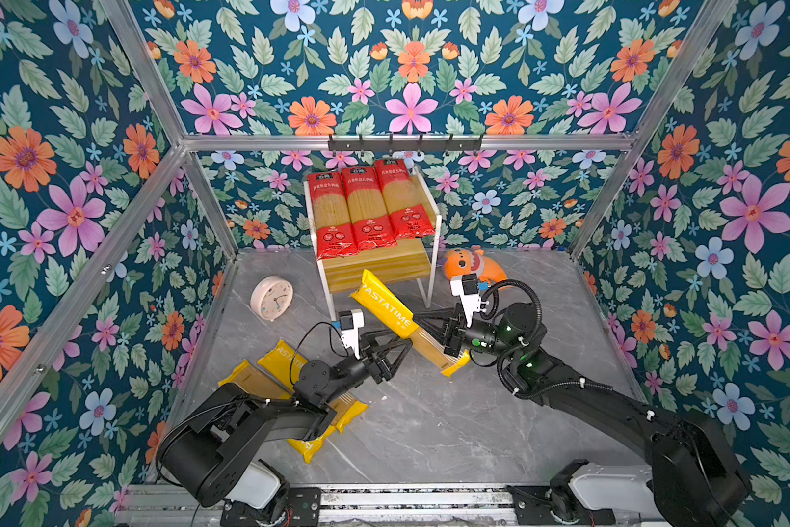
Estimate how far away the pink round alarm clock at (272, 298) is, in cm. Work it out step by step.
Edge pixels: (260, 317), (284, 278)
True size ~ 12.8 cm
Size in pixels = sqrt((284 - 260)**2 + (317 - 278)**2) = 46 px
Focal length ~ 360 px
Distance = focal length * true size / size in pixels = 360 * 12.8 / 46 = 100.2 cm
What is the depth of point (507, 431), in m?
0.859
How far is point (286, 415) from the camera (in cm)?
56.7
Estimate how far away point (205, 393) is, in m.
0.927
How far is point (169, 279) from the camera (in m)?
0.952
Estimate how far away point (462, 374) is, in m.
0.953
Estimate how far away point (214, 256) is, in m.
1.184
